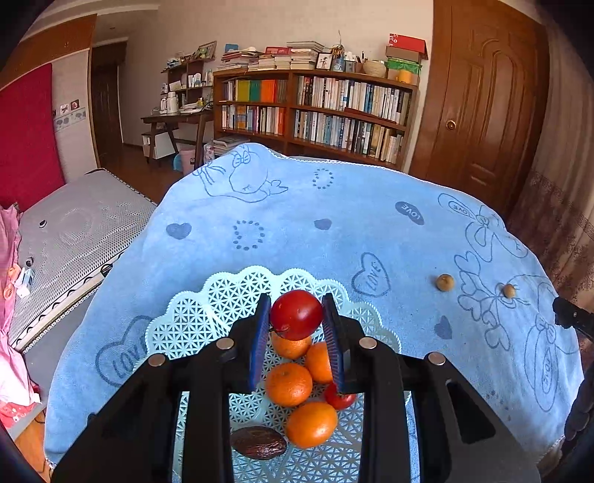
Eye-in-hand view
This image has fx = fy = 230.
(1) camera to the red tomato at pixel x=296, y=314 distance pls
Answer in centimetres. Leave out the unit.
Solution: 10.7
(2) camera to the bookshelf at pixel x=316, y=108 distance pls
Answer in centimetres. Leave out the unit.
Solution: 134.0
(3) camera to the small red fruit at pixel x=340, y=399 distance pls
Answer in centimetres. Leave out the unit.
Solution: 15.1
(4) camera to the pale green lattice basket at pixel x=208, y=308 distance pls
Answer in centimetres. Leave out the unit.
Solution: 20.6
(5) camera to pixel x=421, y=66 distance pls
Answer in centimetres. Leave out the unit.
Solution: 92.2
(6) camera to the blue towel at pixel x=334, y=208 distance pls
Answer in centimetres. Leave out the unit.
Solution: 42.3
